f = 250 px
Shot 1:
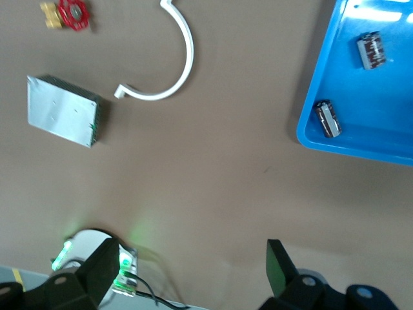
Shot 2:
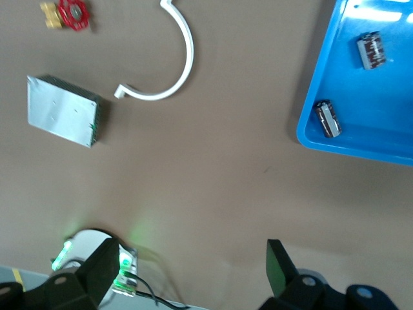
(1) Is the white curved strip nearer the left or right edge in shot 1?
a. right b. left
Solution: b
